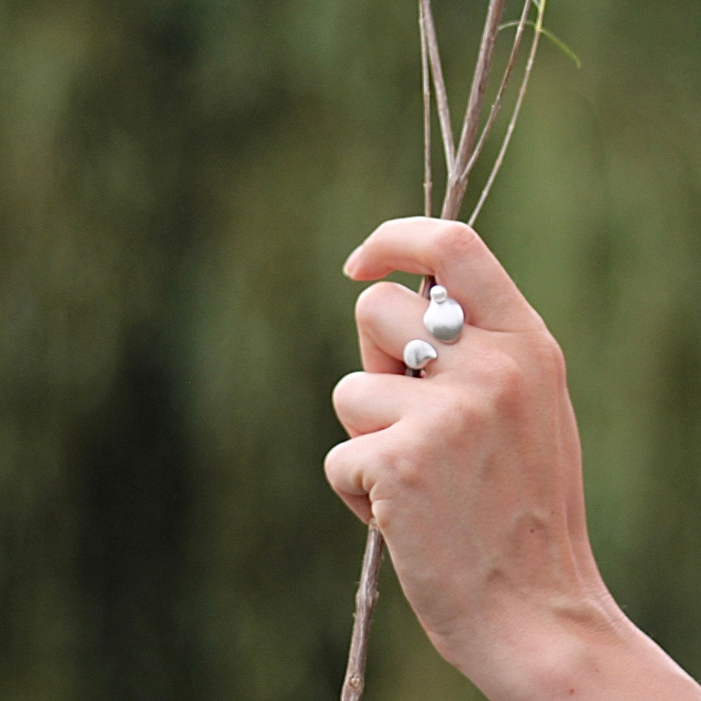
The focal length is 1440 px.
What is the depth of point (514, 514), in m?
0.462
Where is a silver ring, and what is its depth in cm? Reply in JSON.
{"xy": [443, 316], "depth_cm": 45.5}
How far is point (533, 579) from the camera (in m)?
0.463
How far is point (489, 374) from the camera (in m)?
0.457
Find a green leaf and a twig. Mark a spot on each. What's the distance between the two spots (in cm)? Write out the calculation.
Green leaf: at (550, 37), depth ≈ 54.5 cm
Twig: at (449, 211), depth ≈ 51.2 cm
Offset across the image ≈ 8.0 cm
Depth offset = 54.5 - 51.2 = 3.3 cm
Total distance = √(offset across the image² + depth offset²) = √(8.0² + 3.3²) = 8.7 cm
